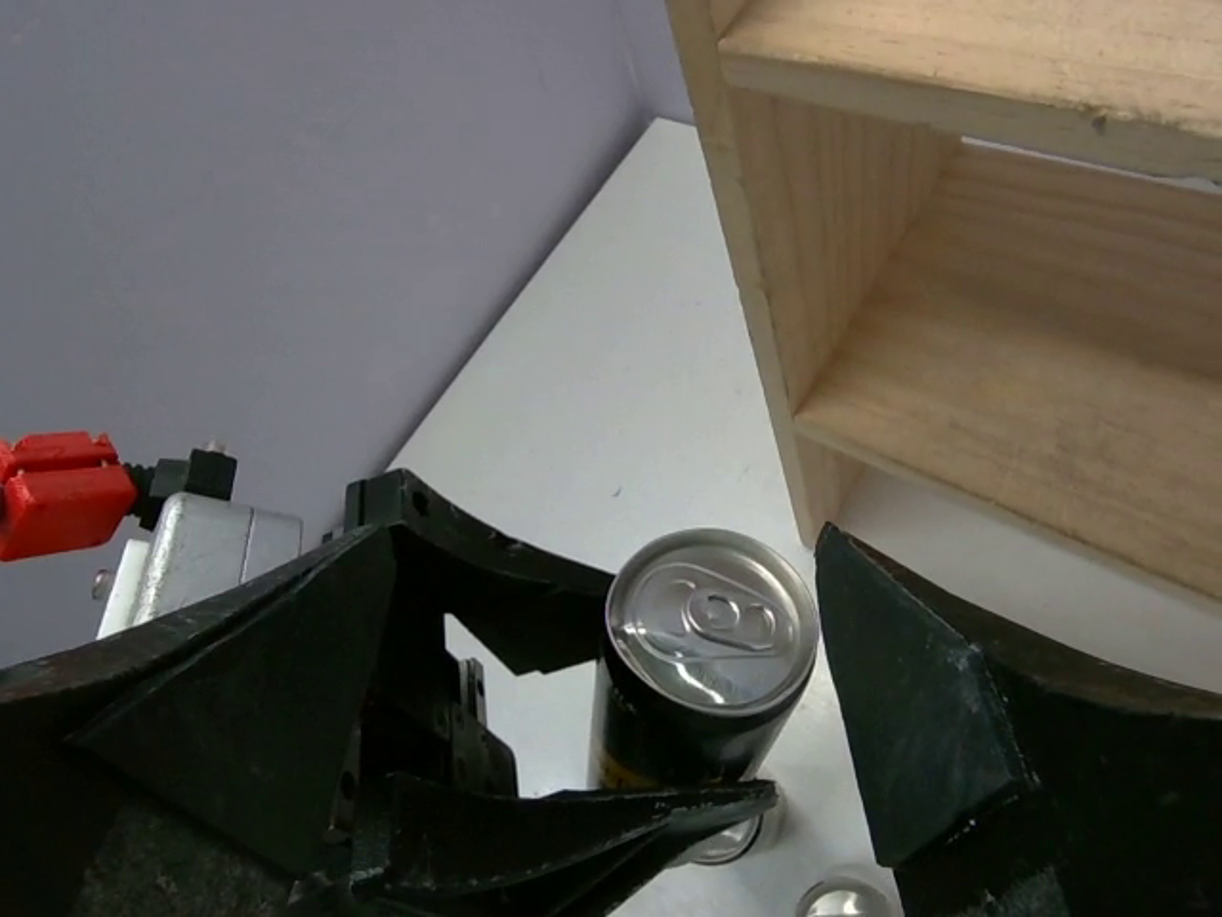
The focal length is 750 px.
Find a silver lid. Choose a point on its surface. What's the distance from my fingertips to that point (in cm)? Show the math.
Where the fingertips would meet: pixel (599, 547), depth ≈ 14.9 cm
Silver lid: pixel (711, 616), depth ≈ 18.9 cm
Ahead = object depth - fingertip depth = 18.9 - 14.9 = 4.0 cm
Right of the fingertips ≈ 2.7 cm
Down from the fingertips ≈ 2.2 cm
Distance = sqrt(ahead^2 + right^2 + down^2) = sqrt(4.0^2 + 2.7^2 + 2.2^2) = 5.3 cm
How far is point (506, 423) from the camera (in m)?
0.70
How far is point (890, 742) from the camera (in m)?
0.10
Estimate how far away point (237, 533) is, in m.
0.13
